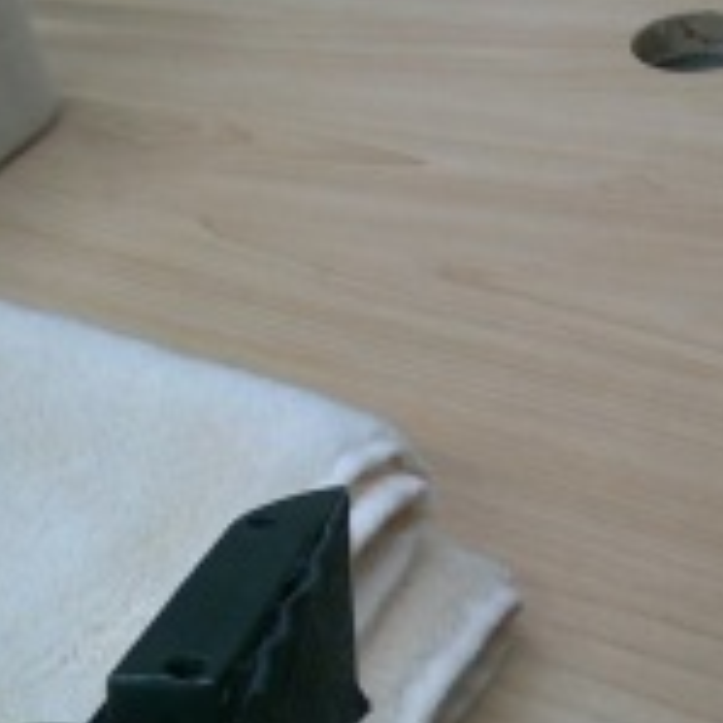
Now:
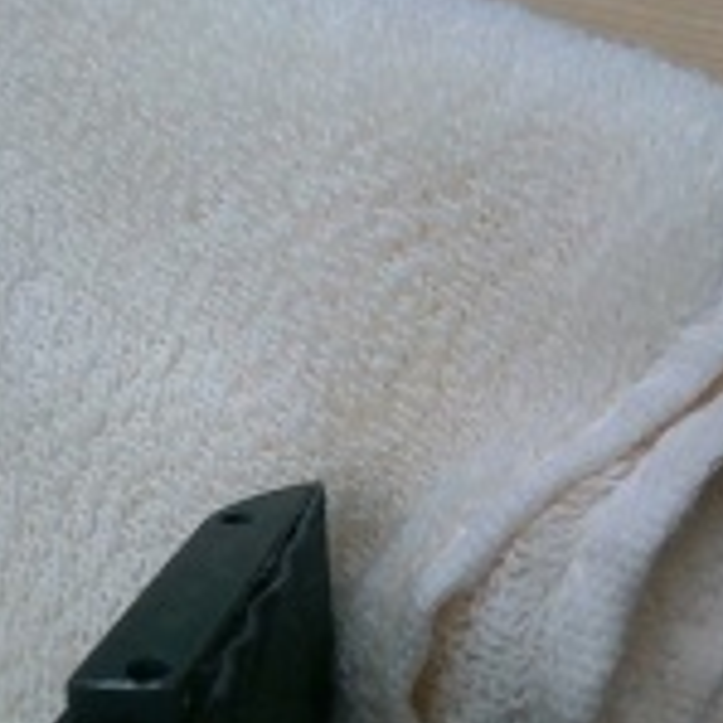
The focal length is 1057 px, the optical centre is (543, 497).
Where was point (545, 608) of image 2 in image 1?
hidden
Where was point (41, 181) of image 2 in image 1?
out of view
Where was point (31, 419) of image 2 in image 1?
out of view
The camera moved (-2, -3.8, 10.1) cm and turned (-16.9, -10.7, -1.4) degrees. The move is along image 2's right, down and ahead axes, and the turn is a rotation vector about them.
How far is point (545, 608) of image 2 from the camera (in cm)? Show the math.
In image 1: hidden, so can't triangulate
Estimated depth ≈ 7.8 cm
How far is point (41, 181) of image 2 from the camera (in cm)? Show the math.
In image 1: out of view, so can't triangulate
Estimated depth ≈ 9.4 cm
